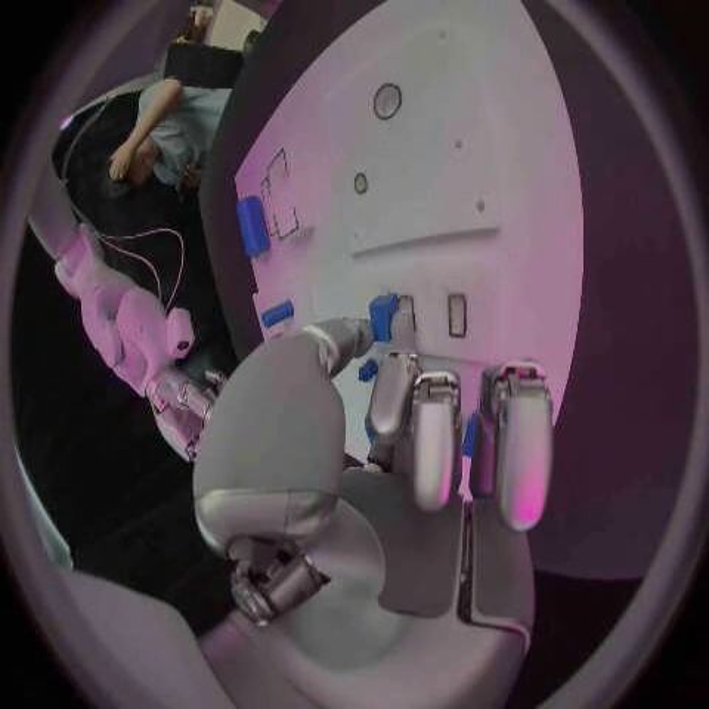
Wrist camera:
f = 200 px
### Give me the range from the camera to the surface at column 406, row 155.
10.1 cm

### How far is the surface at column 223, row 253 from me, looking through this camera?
36.7 cm

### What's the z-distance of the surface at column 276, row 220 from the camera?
18.6 cm

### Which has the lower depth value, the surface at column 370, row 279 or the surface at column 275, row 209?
the surface at column 370, row 279

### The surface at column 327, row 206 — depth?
16.0 cm

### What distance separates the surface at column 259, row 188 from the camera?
21.1 cm

